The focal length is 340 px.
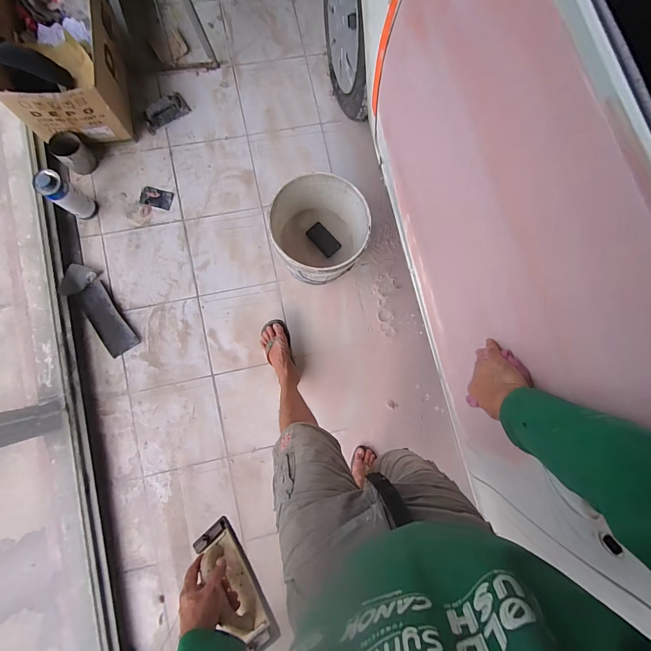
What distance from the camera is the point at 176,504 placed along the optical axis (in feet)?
4.142

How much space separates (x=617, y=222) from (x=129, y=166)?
1522 millimetres

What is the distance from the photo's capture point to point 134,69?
128.3 cm

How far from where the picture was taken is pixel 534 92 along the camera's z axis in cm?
47.1

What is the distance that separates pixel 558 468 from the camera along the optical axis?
0.385 m

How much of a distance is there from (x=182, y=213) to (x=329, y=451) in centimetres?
108.0

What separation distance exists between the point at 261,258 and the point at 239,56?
0.877m

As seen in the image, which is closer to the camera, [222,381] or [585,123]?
[585,123]

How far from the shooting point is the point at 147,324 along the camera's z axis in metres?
1.280

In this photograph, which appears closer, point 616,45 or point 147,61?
point 616,45

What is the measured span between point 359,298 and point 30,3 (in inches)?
61.36

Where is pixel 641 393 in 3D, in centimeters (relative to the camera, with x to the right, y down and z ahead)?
(38.1, 8.2, 40.4)

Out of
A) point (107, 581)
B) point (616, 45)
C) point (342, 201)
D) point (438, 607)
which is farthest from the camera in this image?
point (107, 581)

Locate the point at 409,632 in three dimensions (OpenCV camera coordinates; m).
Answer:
(0.054, 0.200, 0.218)

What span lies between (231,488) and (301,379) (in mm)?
475

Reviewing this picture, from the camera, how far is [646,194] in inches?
14.79

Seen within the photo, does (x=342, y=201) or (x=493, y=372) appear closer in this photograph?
(x=493, y=372)

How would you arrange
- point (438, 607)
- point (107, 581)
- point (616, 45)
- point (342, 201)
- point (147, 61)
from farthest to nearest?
point (147, 61)
point (107, 581)
point (342, 201)
point (616, 45)
point (438, 607)

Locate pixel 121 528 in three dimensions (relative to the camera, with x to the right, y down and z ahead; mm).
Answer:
(-753, 751, 1240)

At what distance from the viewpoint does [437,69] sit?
25.38 inches

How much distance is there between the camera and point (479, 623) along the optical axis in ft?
0.730

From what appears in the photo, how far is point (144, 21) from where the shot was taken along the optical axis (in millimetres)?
1321

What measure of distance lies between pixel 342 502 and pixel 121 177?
1.407m
